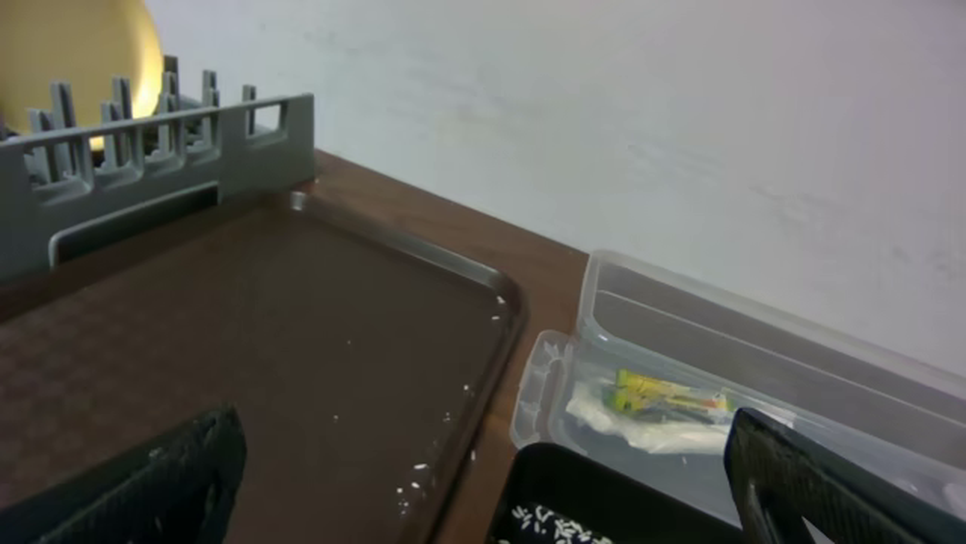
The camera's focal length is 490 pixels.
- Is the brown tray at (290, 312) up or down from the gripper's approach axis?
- down
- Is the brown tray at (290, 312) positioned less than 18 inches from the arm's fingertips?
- yes
